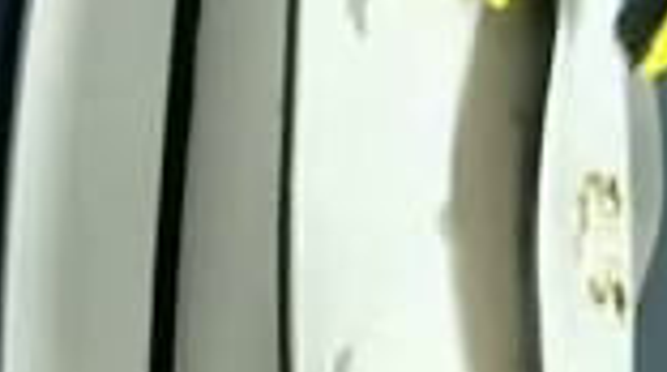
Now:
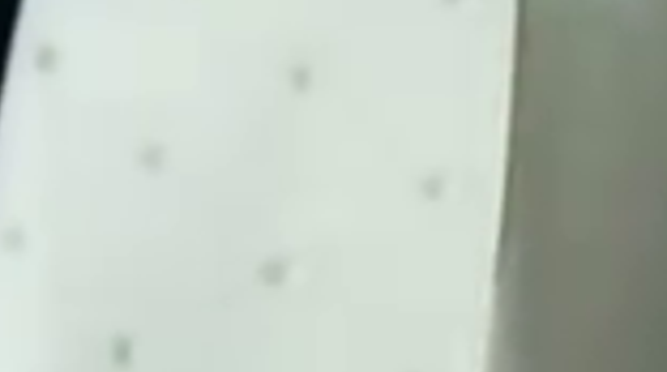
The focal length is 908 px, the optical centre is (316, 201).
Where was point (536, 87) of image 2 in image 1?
out of view
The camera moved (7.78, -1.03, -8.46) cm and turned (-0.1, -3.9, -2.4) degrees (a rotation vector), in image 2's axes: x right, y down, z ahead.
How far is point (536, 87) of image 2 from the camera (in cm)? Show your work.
Match in image 1: out of view, so can't triangulate
Estimated depth ≈ 25.2 cm
